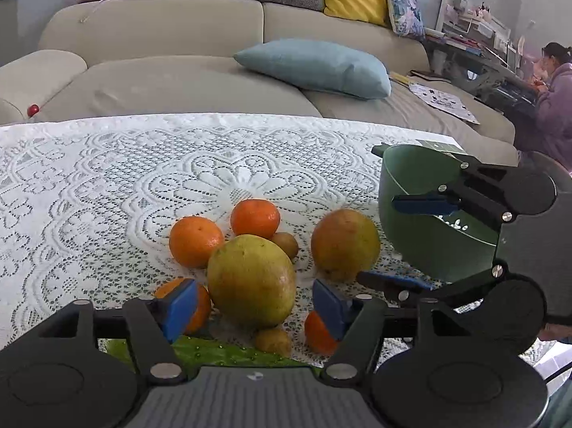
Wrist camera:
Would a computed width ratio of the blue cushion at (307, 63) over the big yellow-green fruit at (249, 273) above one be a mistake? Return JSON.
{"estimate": "no"}
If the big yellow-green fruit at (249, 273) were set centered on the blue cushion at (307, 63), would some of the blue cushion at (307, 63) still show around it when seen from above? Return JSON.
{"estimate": "yes"}
